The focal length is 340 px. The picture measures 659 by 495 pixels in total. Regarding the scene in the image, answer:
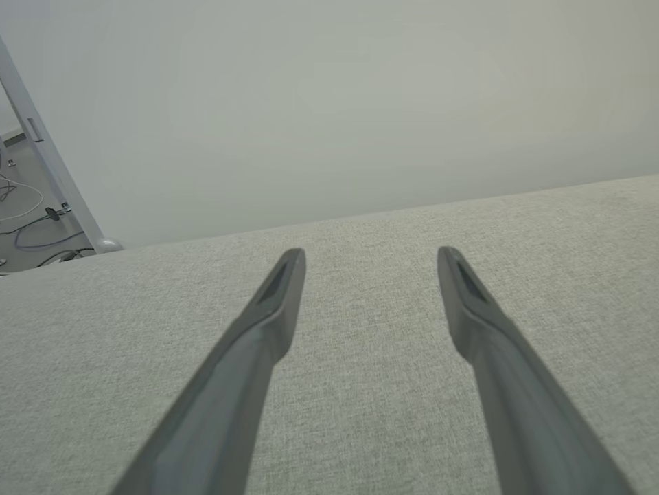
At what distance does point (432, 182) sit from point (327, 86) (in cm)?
23.4

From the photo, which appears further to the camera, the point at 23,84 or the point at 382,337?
the point at 23,84

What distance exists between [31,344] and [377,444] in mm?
252

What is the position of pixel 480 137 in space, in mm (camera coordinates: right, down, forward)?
(246, -179, 519)

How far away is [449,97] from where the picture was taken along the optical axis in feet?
1.586

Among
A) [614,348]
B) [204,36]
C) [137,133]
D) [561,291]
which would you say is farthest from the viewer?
[137,133]

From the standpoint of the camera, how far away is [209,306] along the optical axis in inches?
9.96

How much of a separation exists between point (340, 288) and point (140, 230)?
501mm

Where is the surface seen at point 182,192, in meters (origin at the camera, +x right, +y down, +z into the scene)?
(-0.241, -0.092, 0.567)

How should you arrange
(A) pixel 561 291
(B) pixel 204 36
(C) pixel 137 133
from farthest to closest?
(C) pixel 137 133 > (B) pixel 204 36 > (A) pixel 561 291

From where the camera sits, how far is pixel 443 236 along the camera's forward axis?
0.294 meters

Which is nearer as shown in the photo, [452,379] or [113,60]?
[452,379]

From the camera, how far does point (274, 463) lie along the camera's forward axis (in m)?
0.157

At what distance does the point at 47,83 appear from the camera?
1.535 feet

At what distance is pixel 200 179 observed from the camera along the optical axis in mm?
553

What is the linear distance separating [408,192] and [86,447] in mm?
513

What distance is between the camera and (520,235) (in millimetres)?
279

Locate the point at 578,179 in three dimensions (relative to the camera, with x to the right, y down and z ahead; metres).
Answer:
(0.457, -0.124, 0.566)

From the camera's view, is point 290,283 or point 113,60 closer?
point 290,283

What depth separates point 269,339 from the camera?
7.9cm

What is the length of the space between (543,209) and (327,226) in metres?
0.221

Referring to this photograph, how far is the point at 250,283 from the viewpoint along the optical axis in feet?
0.882

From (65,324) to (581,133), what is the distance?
0.720 m
